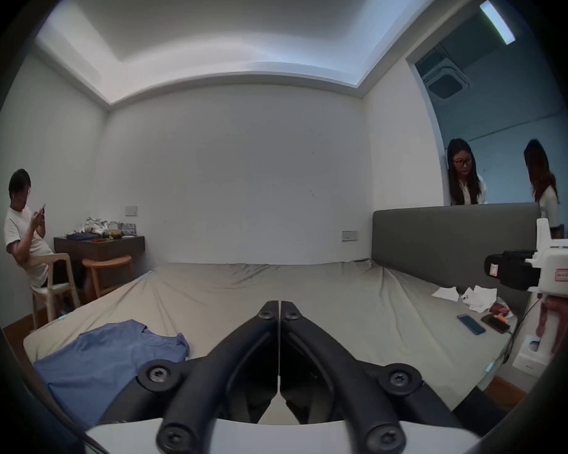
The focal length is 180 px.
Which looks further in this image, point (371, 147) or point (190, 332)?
point (371, 147)

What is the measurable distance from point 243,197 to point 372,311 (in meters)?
1.275

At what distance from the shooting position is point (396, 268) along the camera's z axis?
124.0 cm

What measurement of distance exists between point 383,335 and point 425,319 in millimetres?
239

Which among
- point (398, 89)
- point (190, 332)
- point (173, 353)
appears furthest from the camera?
point (398, 89)

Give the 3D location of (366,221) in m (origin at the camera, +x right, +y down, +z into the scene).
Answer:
(0.824, -0.050, 1.651)

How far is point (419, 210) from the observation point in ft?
3.322

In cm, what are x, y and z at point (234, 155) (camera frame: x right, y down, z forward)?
(-44.1, -64.0, 145.8)

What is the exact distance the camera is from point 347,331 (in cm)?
55.7

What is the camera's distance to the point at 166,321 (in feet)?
1.752

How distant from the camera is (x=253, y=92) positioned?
1.459m

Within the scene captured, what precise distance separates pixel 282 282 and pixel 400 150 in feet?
4.720

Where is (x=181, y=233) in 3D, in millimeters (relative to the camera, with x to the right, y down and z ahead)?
(-923, 65, 1419)

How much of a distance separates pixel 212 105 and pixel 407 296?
2.219m

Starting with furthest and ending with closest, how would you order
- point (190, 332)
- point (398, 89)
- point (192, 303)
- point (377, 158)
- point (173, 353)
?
point (377, 158) > point (398, 89) > point (192, 303) > point (190, 332) > point (173, 353)

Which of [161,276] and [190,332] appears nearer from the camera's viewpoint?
[190,332]

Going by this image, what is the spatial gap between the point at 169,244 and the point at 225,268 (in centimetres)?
60.8

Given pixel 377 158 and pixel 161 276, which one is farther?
pixel 377 158

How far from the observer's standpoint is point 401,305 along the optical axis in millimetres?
679

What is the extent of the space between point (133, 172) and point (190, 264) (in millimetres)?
1137

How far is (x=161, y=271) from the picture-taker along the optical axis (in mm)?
1116

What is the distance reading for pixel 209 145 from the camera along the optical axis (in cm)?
142.0

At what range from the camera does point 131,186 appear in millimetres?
1315
